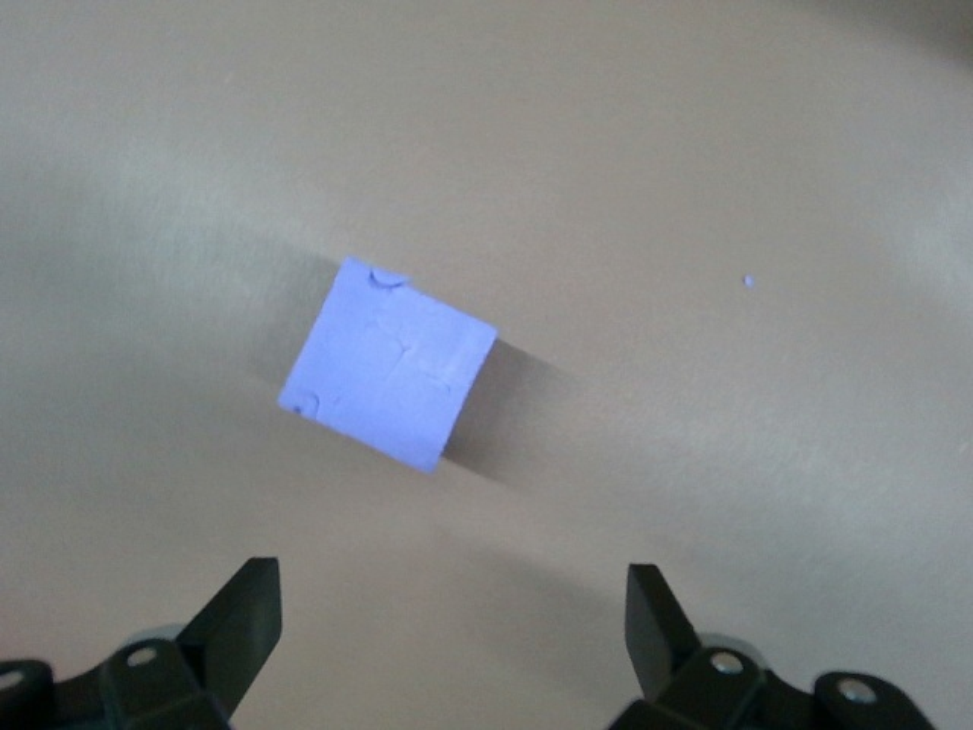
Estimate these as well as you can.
1. I need to know whether the blue-purple block @ (389, 361) is less than 4.5 cm from the hand's fingertips. (yes/no)
no
